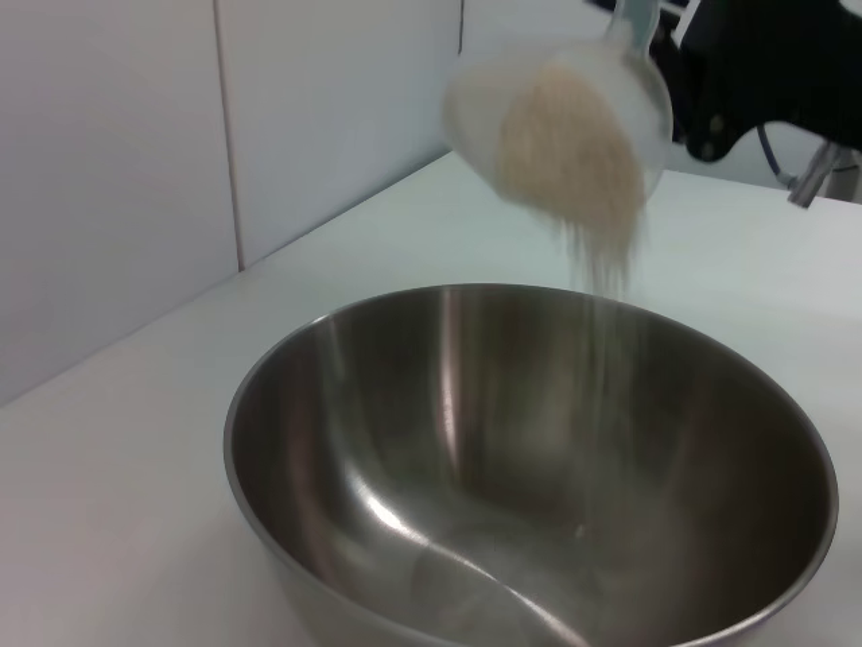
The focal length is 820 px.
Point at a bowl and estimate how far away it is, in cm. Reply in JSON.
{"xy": [525, 458], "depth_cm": 40.9}
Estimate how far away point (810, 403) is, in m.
0.476
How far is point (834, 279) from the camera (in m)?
0.618
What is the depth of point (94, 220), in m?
0.474
